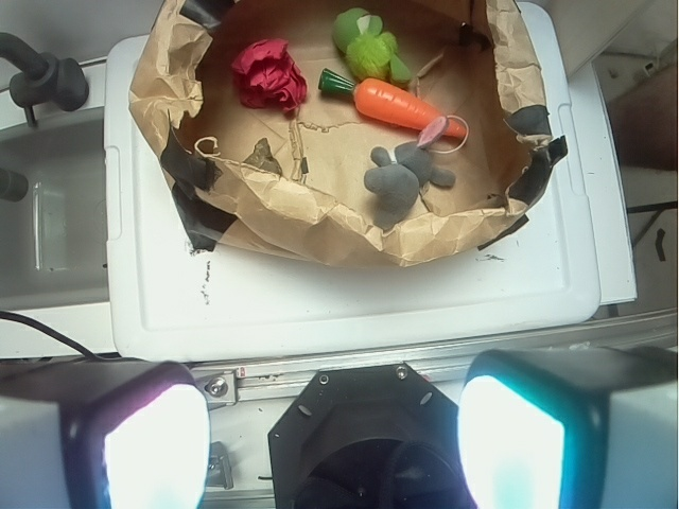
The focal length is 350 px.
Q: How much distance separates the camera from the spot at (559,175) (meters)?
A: 0.296 m
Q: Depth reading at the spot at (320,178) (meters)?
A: 0.279 m
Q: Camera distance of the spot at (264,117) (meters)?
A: 0.285 m
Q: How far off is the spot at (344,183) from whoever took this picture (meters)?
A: 0.278 m
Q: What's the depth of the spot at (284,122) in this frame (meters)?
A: 0.285 m
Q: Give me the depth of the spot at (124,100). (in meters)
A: 0.297 m
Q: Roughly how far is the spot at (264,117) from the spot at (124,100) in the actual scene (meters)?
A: 0.130 m
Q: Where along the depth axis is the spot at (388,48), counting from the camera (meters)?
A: 0.270 m
